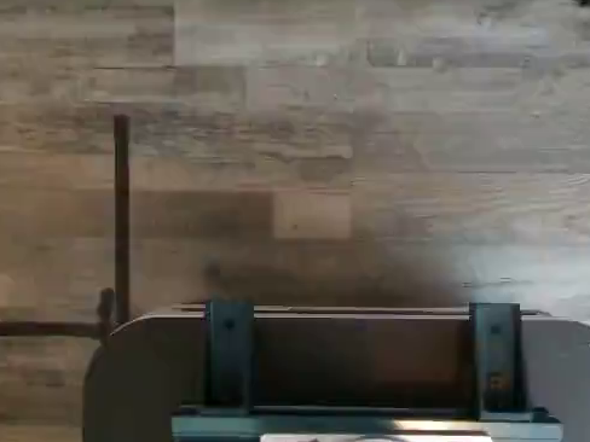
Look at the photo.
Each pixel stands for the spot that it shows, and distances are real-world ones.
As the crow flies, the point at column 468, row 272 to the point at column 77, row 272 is 53.5 cm.
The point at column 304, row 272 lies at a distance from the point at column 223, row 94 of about 27.0 cm.
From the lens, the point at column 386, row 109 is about 99.1 cm away.
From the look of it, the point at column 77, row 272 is 101.8 cm from the camera.
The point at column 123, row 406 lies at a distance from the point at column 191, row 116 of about 45.6 cm.
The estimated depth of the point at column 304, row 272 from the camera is 99.6 cm.
